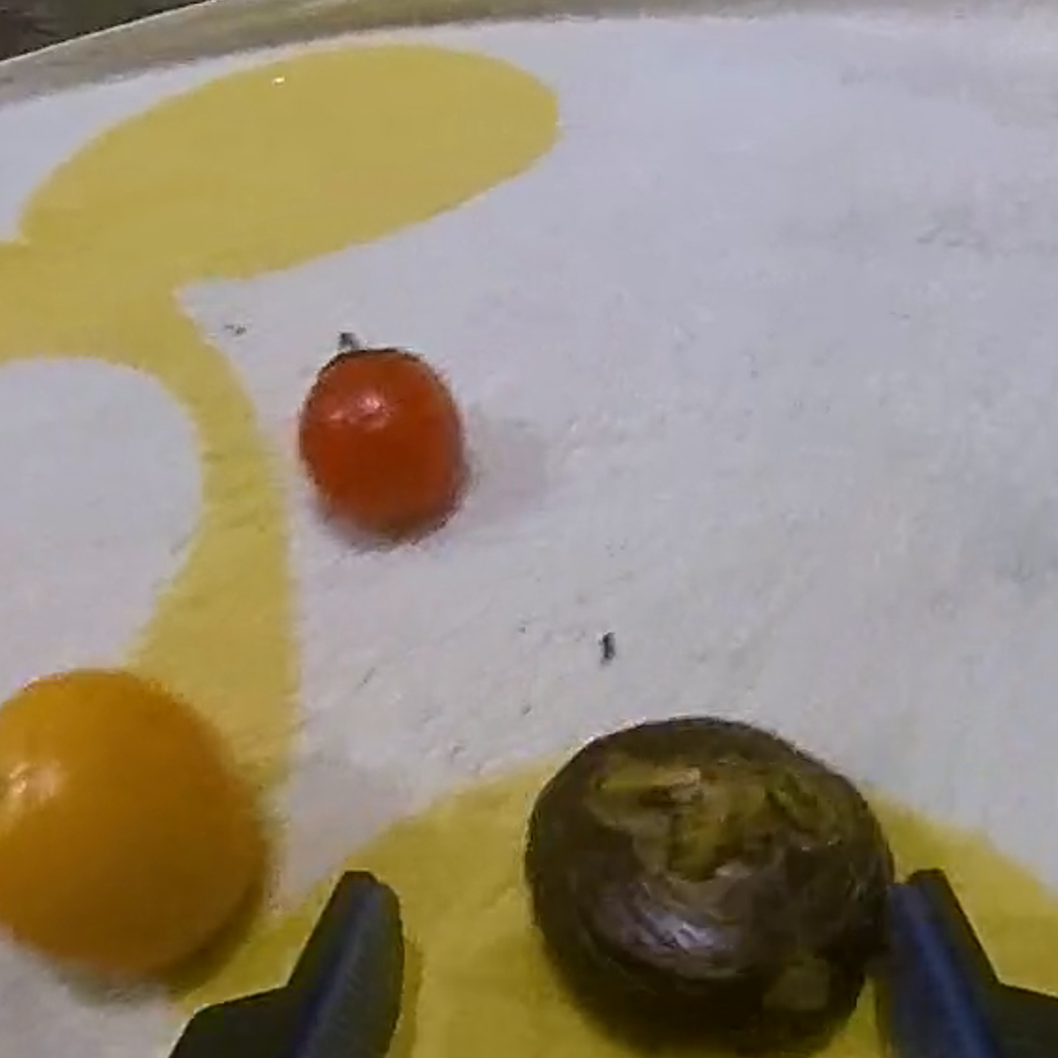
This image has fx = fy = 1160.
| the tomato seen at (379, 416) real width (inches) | 1.0 |
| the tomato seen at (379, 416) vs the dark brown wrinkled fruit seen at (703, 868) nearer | dark brown wrinkled fruit |
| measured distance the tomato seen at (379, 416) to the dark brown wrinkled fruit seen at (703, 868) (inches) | 3.6 |
